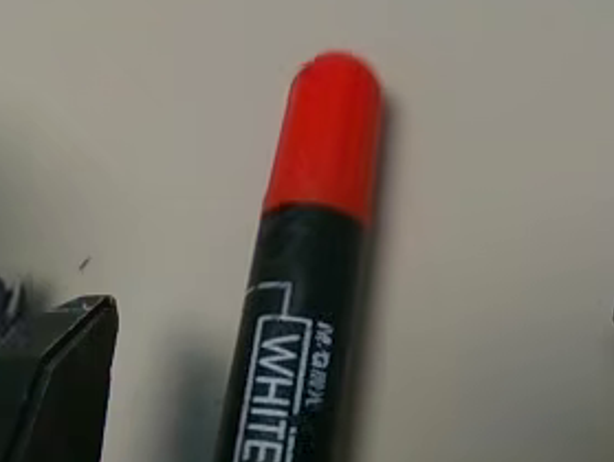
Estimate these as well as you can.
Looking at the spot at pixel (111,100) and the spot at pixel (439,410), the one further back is the spot at pixel (111,100).
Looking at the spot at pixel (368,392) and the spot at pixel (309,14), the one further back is the spot at pixel (309,14).
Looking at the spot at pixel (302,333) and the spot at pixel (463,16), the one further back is the spot at pixel (463,16).
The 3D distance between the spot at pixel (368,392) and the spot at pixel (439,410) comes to 12mm.
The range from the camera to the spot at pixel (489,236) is 158mm.
